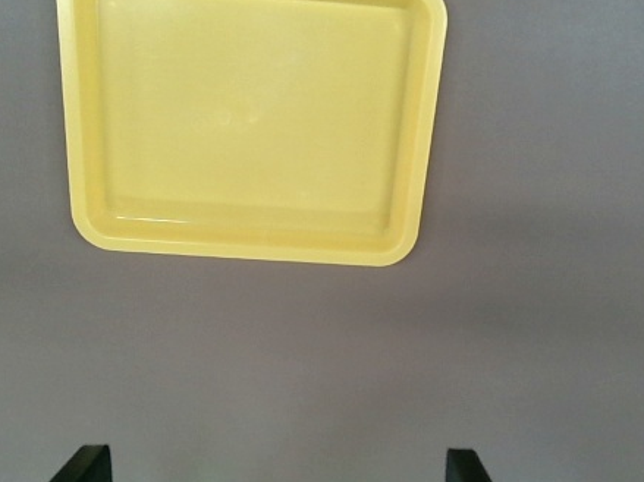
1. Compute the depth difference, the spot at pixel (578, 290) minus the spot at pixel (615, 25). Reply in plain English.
The spot at pixel (578, 290) is 8.3 centimetres farther back.
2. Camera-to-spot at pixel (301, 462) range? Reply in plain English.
67.0 centimetres from the camera.
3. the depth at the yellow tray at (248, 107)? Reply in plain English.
Roughly 54.0 centimetres.
